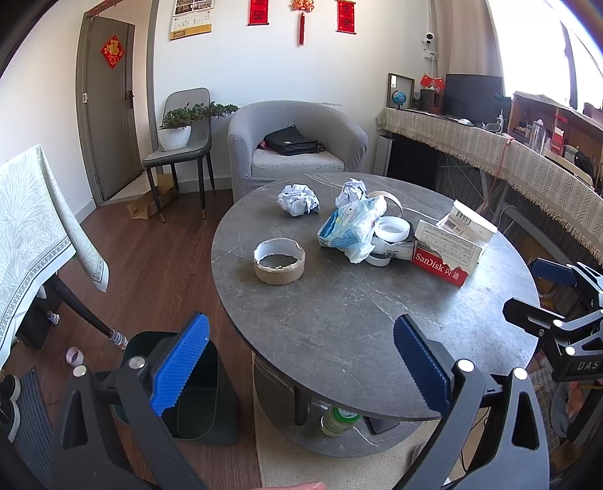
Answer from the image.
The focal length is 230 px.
Measured from the camera, the closer of the point at <267, 86> and the point at <355, 206> is the point at <355, 206>.
The point at <139, 153> and the point at <134, 166> sit about 19 cm from each other.
The estimated depth of the point at <139, 153> from the camera is 213 cm.
Relative to the camera, the point at <453, 189> sits at a depth of 139 cm.
The point at <415, 177> has a depth from the camera of 153 cm.
The direct distance between the point at <415, 177> and the point at <355, 206> works out to 161 cm.
Relative to the camera, the point at <376, 386> sits at a depth of 13 cm.
